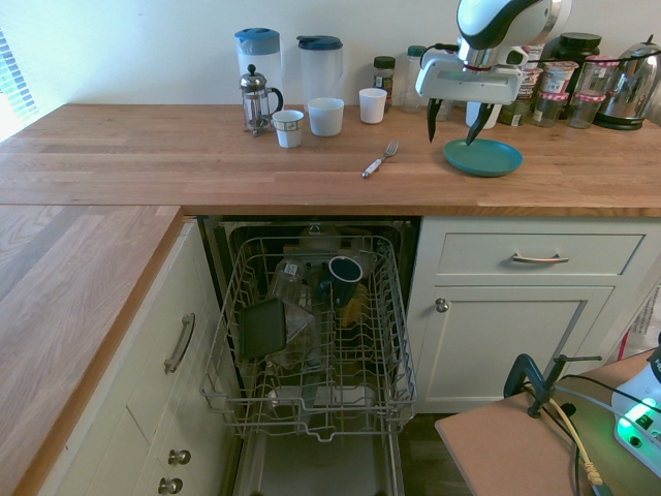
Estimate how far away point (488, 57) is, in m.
0.731
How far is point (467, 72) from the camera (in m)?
0.777
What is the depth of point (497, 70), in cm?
76.5
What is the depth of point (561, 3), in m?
0.610
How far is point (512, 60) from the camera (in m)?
0.747
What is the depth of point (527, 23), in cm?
60.1
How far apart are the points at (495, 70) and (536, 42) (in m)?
0.117
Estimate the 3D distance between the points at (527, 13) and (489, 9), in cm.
6.1
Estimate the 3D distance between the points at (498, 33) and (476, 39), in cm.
3.3
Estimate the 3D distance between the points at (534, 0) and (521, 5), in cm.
1.7
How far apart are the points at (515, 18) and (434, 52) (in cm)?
20.2
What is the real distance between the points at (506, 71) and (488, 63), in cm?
5.4
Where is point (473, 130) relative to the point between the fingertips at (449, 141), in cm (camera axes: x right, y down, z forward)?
4.3, -1.6, -2.3
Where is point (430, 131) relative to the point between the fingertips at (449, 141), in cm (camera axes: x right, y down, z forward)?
-4.8, -1.4, -2.2
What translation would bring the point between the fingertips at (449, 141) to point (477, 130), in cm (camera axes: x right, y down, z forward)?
5.1, -1.5, -2.7
